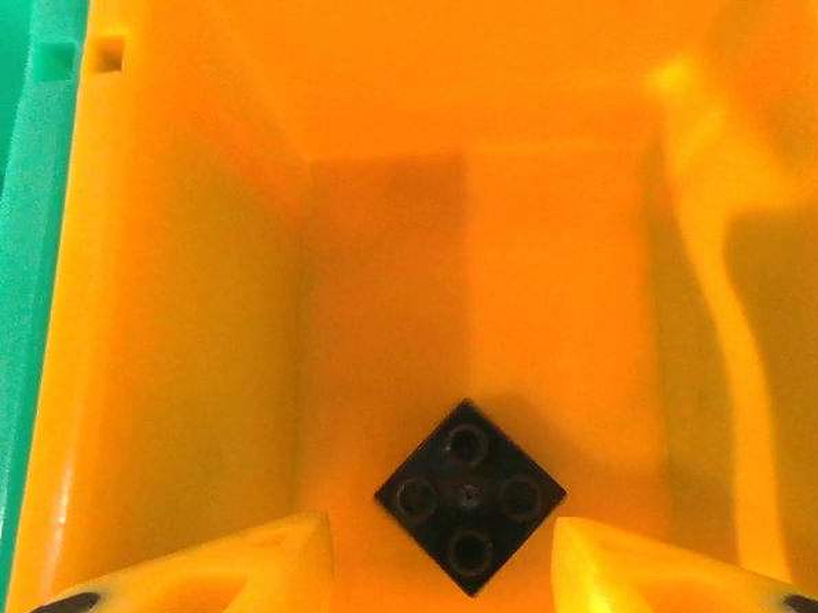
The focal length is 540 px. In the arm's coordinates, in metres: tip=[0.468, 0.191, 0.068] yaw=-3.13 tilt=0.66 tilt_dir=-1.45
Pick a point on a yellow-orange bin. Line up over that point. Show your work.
Yellow-orange bin: pixel (179, 275)
Where the gripper would land: (455, 523)
Gap right in the picture ≈ -0.044 m
Gap up in the picture ≈ 0.045 m
Picture right, in the arm's axes = (cos(yaw), sin(yaw)) = (cos(-3.13), sin(-3.13)) = (-1.000, -0.012)
Picture up, in the arm's axes = (-sin(yaw), cos(yaw)) = (0.012, -1.000)
Move = gap right × picture right + gap up × picture up = -0.044 × (-1.000, -0.012) + 0.045 × (0.012, -1.000) = (0.045, -0.044) m
Target = tip + move = (0.468, 0.191) + (0.045, -0.044) = (0.513, 0.147) m
Length of the move = √(0.045² + (-0.044)²) = 0.063 m
Lined up already (within 0.02 m)? 0.063 ≥ 0.02, so no
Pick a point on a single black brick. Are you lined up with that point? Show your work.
Single black brick: pixel (468, 498)
Where the gripper would land: (455, 523)
Gap right in the picture ≈ 0.003 m
Gap up in the picture ≈ 0.005 m
Picture right, in the arm's axes = (cos(yaw), sin(yaw)) = (cos(-3.13), sin(-3.13)) = (-1.000, -0.012)
Picture up, in the arm's axes = (-sin(yaw), cos(yaw)) = (0.012, -1.000)
Move = gap right × picture right + gap up × picture up = 0.003 × (-1.000, -0.012) + 0.005 × (0.012, -1.000) = (-0.003, -0.005) m
Target = tip + move = (0.468, 0.191) + (-0.003, -0.005) = (0.465, 0.186) m
Length of the move = √((-0.003)² + (-0.005)²) = 0.006 m
Lined up (within 0.02 m)? 0.006 < 0.02, so yes
